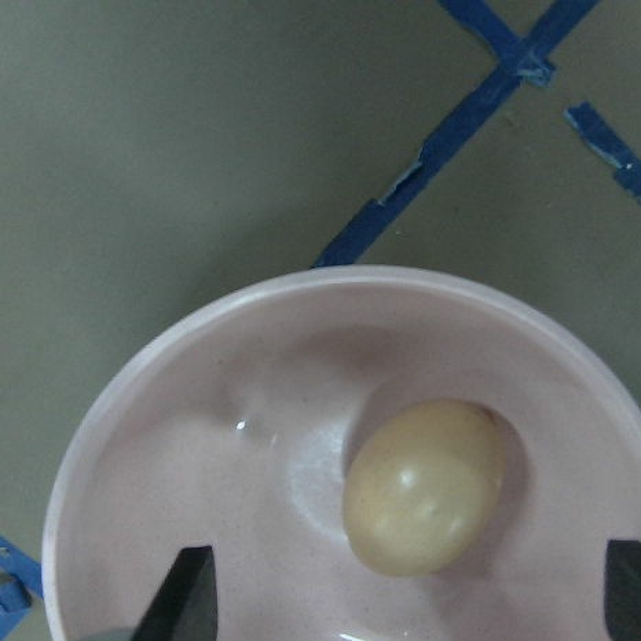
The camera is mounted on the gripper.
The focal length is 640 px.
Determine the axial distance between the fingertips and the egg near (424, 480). 0.022 m more.
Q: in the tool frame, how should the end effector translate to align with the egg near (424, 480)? Roughly 0.007 m right and 0.013 m up.
